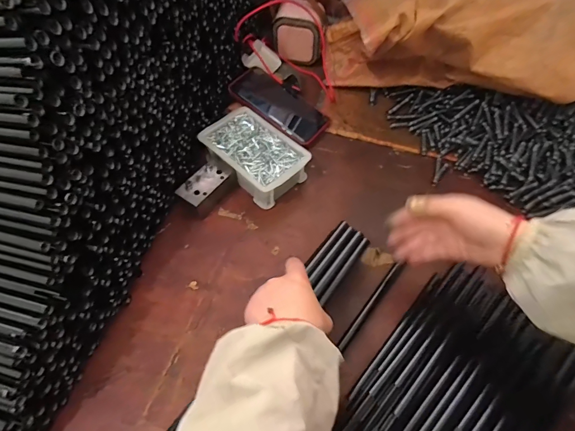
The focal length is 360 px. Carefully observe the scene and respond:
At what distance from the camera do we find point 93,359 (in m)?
0.418

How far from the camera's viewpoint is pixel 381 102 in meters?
0.650

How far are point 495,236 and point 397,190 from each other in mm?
219

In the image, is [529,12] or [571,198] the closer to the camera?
[529,12]

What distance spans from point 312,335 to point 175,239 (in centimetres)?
26.9

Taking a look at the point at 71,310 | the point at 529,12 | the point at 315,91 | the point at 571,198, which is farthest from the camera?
the point at 315,91

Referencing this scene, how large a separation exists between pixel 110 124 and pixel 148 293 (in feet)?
0.667

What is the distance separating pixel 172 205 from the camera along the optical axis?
20.94 inches

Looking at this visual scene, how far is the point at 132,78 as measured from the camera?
41.0 centimetres

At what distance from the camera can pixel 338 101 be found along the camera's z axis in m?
0.650

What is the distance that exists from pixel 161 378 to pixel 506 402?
39.4cm

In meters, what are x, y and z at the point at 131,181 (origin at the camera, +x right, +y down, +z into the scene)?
(-0.179, -0.039, 0.435)

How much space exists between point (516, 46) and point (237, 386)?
53.2cm

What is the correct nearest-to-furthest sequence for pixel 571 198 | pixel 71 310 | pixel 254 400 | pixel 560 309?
pixel 254 400 < pixel 560 309 < pixel 71 310 < pixel 571 198

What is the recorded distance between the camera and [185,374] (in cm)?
41.5

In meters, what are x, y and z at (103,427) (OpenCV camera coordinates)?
(-0.189, 0.219, 0.384)

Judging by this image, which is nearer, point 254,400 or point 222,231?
point 254,400

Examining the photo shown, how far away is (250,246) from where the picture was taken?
1.642 feet

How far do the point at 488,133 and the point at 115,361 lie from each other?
0.610m

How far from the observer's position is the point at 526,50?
0.470 m

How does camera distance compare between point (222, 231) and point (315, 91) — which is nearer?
point (222, 231)

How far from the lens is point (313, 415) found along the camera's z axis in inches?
11.13

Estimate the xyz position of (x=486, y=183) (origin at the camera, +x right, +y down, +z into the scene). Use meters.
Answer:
(0.309, -0.050, 0.549)
